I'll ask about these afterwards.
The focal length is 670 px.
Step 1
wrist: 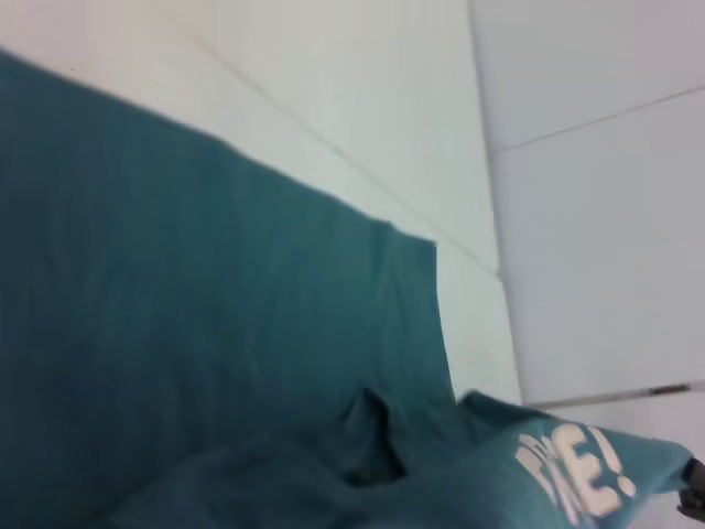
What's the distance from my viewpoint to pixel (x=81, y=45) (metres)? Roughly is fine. 0.35m.
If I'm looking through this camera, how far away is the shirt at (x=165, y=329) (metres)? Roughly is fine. 0.35m.
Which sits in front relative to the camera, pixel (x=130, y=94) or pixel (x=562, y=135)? Pixel (x=130, y=94).
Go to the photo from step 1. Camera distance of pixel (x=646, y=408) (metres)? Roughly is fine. 0.83m.
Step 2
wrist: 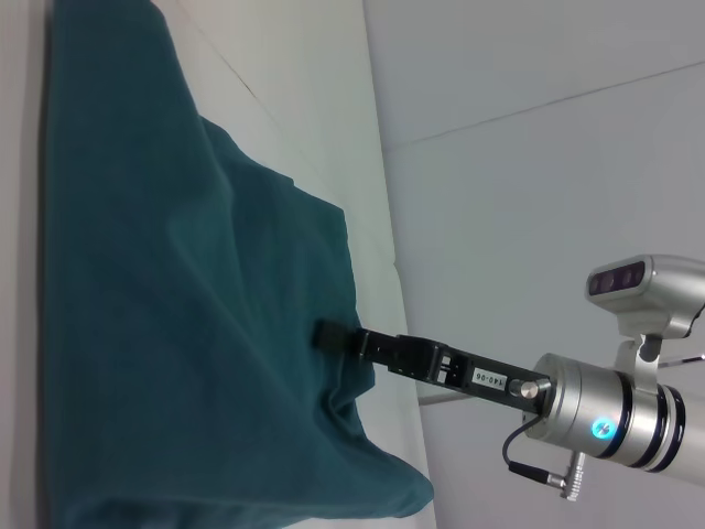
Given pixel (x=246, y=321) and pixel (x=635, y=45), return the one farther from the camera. Pixel (x=635, y=45).
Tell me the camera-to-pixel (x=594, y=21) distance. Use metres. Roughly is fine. 0.93m.
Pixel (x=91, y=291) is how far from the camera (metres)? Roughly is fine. 0.28m.
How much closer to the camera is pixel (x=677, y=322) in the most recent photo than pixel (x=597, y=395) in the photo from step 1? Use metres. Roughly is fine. 0.40m.
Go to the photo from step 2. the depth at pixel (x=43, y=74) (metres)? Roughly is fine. 0.29m.
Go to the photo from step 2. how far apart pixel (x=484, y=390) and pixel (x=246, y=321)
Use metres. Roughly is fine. 0.18m.
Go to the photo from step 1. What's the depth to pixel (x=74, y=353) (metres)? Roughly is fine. 0.30m.
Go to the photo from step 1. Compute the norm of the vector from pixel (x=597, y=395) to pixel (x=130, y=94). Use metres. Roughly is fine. 0.71m.
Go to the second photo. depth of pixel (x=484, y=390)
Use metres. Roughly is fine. 0.46m.
